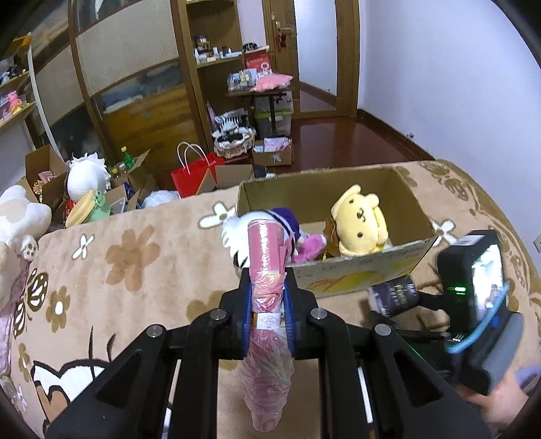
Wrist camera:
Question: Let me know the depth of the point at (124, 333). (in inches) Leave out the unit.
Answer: 9.5

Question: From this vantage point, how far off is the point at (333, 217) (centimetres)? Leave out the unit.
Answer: 26.9

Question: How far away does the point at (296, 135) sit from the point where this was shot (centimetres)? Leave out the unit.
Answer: 164.1

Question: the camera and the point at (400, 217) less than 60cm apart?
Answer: yes

